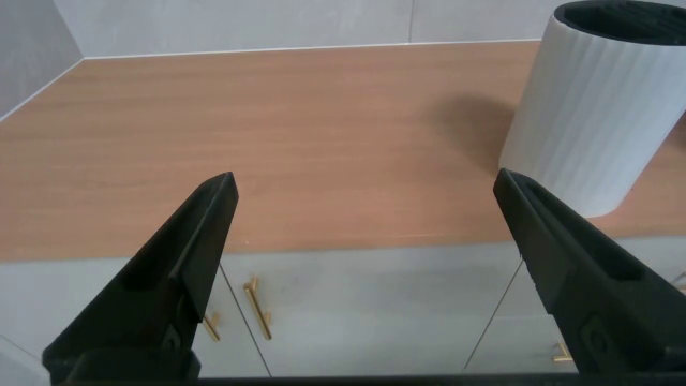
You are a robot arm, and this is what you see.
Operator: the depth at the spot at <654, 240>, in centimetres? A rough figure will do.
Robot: roughly 42 cm
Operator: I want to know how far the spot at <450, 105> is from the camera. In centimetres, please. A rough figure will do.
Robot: roughly 63 cm
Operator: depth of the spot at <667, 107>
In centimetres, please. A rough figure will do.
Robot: roughly 32 cm
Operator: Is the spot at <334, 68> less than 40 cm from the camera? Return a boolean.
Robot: false
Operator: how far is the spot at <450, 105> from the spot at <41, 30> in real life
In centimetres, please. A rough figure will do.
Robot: roughly 85 cm
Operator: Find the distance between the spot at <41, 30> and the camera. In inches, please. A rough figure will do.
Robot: roughly 28 in
